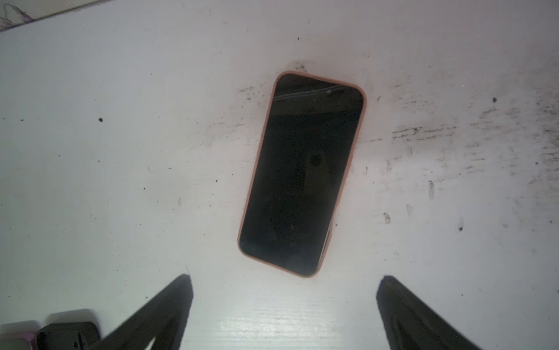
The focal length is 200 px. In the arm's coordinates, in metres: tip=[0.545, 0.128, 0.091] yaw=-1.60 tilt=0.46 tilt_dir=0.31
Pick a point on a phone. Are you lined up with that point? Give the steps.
Phone: pixel (317, 107)
Spot straight below the gripper: (294, 234)
Error right in the picture ≈ 0.018 m
Error up in the picture ≈ 0.097 m
Picture right, in the arm's axes = (cos(yaw), sin(yaw)) = (cos(-1.60), sin(-1.60)) = (-0.029, -1.000)
Picture up, in the arm's axes = (-sin(yaw), cos(yaw)) = (1.000, -0.029)
Move = error right × picture right + error up × picture up = 0.018 × (-0.029, -1.000) + 0.097 × (1.000, -0.029) = (0.096, -0.021) m
Target = tip + move = (0.545, 0.128) + (0.096, -0.021) = (0.641, 0.107) m
Distance to move = √(0.096² + (-0.021)²) = 0.098 m
Lined up (within 0.02 m)? 0.098 ≥ 0.02, so no
